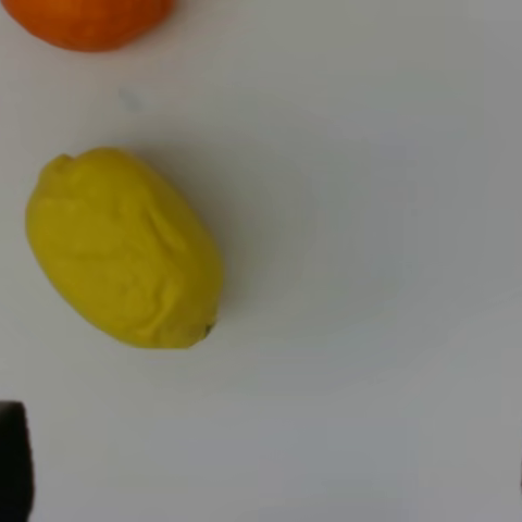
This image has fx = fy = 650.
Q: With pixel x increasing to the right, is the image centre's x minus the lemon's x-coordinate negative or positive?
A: positive
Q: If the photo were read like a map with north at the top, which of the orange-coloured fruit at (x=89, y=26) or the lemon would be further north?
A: the orange-coloured fruit
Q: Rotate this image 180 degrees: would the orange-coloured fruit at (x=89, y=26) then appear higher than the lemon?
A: no
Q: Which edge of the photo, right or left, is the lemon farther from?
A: right
